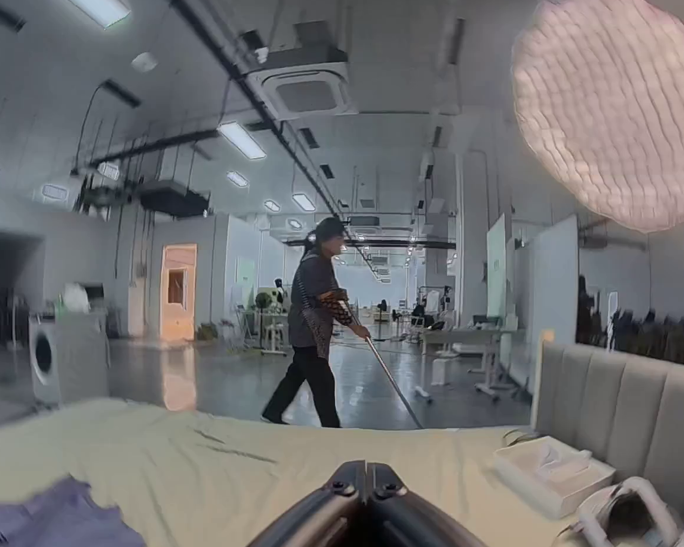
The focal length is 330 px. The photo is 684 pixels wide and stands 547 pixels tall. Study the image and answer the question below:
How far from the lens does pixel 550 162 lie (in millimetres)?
1114

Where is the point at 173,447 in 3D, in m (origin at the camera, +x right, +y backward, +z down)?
(-0.529, -0.849, 0.508)

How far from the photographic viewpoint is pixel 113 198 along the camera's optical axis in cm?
661.0

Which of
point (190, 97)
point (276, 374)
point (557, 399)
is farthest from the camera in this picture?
point (190, 97)

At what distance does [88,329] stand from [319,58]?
130.27 inches

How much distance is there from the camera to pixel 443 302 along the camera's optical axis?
729.8 cm

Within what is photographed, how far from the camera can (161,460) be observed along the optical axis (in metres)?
0.76

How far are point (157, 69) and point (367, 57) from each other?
3.73 metres

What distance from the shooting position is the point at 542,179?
6.39 meters

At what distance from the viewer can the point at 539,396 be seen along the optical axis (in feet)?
3.45

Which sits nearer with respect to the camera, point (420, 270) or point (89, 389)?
point (89, 389)

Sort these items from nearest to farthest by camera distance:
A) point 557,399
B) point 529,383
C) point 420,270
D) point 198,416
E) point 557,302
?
point 557,399 → point 198,416 → point 557,302 → point 529,383 → point 420,270

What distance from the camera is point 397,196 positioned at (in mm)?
8371

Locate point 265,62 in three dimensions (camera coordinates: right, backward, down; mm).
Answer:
(-820, -3102, -2252)

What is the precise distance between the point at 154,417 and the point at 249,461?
0.54 metres

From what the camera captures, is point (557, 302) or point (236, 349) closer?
point (557, 302)

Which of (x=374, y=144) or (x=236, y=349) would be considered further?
(x=374, y=144)

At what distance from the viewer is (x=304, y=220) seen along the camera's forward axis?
332.16 inches

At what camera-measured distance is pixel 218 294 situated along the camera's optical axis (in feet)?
24.02

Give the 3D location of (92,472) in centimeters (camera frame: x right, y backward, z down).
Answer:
(-66.1, -60.3, 47.5)

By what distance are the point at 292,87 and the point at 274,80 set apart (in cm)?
21.6

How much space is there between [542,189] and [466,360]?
4145 millimetres

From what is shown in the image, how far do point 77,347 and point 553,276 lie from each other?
436.2cm
